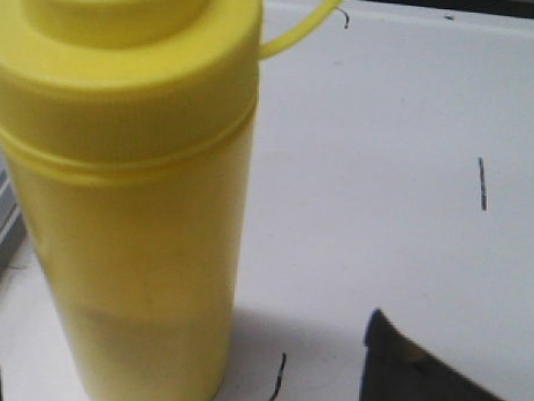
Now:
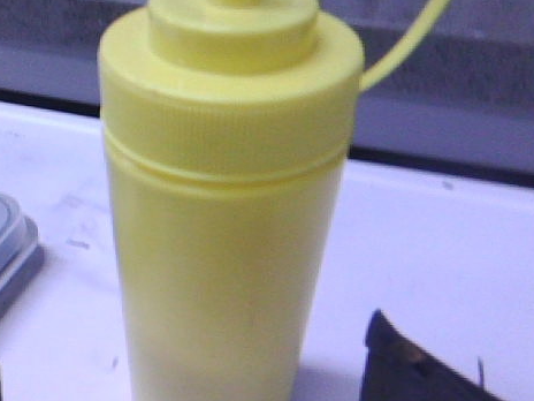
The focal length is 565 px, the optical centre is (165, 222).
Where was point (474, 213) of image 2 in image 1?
[474, 45]
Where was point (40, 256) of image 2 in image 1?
hidden
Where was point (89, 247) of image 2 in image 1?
hidden
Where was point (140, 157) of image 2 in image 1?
moved
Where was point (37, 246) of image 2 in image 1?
hidden
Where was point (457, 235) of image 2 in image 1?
[460, 63]
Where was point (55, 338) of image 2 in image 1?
hidden
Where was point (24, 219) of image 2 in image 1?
hidden
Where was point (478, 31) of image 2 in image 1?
out of view
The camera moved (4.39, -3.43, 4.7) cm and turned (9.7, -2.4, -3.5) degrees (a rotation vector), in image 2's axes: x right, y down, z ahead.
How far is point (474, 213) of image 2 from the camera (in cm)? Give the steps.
Match in image 1: (474, 45)
Lens distortion: small
Corrected for the turn = (474, 45) rotated by (-9.7, 2.4, 3.5) degrees = (501, 162)
Shift in y = 162 - 213 = -51 px
Pixels from centre = 162 - 222 = -60 px
Depth = (focal length * move down - pixels from centre * move ahead) / shift = (565 * (-3.43) - (-60) * 4.7) / (-51) = (-1937.95 - (-282)) / (-51) = -1655.95 / (-51) = 32.5 cm
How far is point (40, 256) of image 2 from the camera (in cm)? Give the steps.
Match in image 1: hidden, so can't triangulate
Depth by eye: about 31.1 cm
